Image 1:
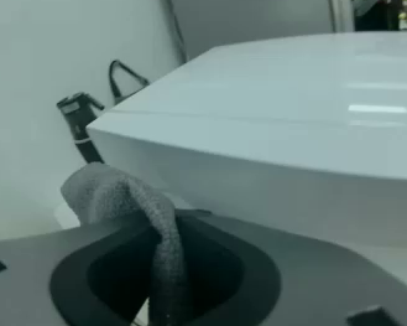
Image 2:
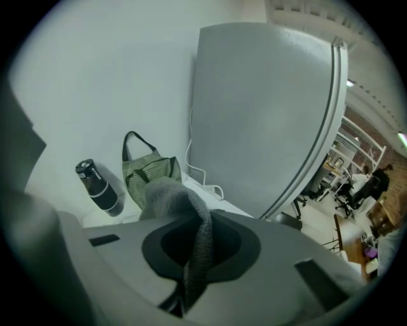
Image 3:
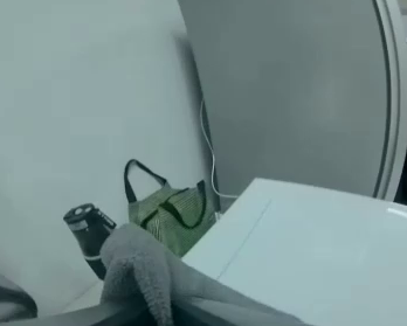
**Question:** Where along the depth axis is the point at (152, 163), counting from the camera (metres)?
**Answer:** That's 0.594 m.

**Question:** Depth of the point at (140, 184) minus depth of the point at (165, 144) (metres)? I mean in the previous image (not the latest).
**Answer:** About -0.225 m.

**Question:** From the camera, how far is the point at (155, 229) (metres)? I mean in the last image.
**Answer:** Its depth is about 0.405 m.

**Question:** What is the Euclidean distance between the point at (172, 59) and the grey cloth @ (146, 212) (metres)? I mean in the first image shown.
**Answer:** It's about 0.733 m.

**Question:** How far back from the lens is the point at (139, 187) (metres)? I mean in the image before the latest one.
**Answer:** It's 0.274 m away.

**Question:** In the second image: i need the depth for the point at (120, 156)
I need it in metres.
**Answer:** I'd estimate 0.333 m.

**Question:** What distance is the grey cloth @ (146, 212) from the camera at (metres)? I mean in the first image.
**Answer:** Its depth is about 0.099 m.

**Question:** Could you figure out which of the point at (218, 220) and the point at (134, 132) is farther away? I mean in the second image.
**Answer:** The point at (134, 132) is deeper.

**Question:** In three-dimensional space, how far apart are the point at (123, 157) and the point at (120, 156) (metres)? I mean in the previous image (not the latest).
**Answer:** About 0.015 m, straight-line.

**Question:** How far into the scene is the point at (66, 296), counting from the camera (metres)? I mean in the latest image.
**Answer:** Maybe 0.308 m.

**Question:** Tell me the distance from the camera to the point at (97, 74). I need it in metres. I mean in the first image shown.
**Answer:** The point at (97, 74) sits about 0.442 m away.

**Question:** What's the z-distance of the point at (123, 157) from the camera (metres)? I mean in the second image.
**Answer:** Maybe 0.339 m.

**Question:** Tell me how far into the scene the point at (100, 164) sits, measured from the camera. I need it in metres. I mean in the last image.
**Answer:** The camera is 0.442 m from the point at (100, 164).

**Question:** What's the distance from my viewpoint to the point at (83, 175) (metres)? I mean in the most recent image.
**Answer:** Looks like 0.403 m.

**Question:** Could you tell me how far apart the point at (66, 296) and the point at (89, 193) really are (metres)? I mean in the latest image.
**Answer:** About 0.324 m apart.

